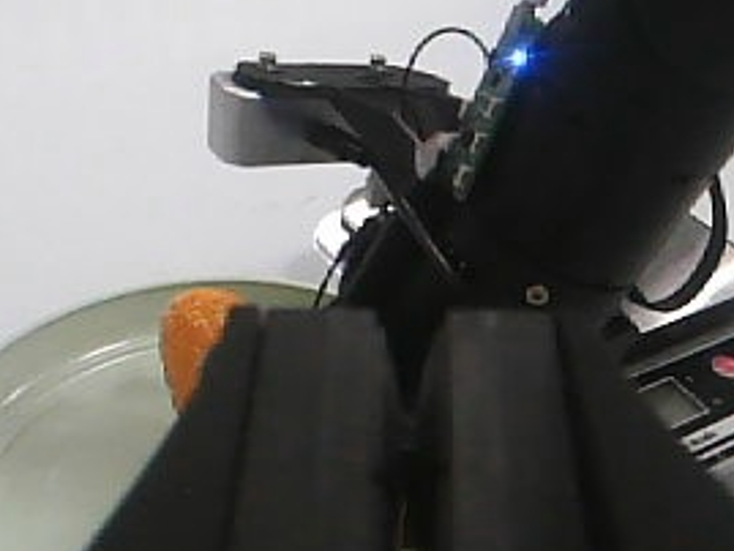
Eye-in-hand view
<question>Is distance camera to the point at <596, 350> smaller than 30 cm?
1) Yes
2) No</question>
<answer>1)</answer>
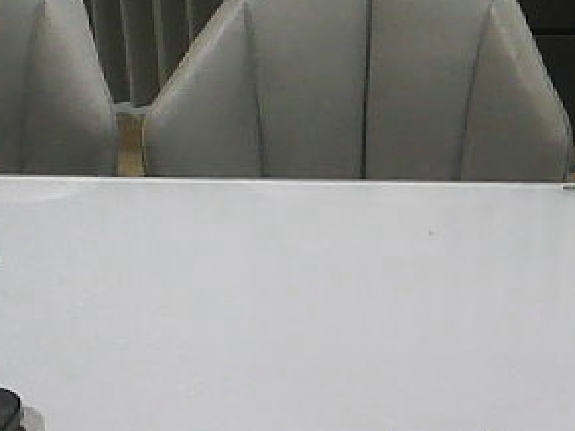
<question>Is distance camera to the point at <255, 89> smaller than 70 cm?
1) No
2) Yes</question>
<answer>1)</answer>
